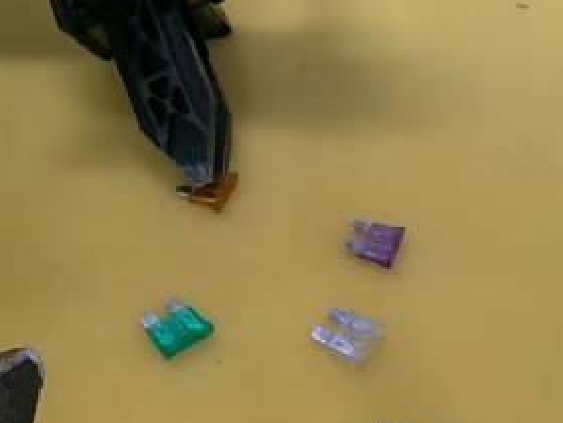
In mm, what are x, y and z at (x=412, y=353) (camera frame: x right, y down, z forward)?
(43, 47, 259)

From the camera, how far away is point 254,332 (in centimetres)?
25.4

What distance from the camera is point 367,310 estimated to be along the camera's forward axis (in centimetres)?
26.8

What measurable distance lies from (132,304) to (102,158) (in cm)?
6.7

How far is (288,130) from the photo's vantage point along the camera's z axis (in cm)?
32.1

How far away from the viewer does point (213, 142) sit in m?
0.289

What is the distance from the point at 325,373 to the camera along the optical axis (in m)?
0.248

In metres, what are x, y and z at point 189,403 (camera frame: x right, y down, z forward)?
(-0.028, 0.059, 0.234)

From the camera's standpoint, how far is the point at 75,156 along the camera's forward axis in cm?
29.4

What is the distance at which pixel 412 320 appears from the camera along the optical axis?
0.878ft

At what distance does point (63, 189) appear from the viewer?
0.928 feet

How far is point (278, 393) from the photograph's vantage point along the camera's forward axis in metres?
0.241

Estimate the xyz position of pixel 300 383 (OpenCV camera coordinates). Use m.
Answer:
(0.006, 0.055, 0.244)
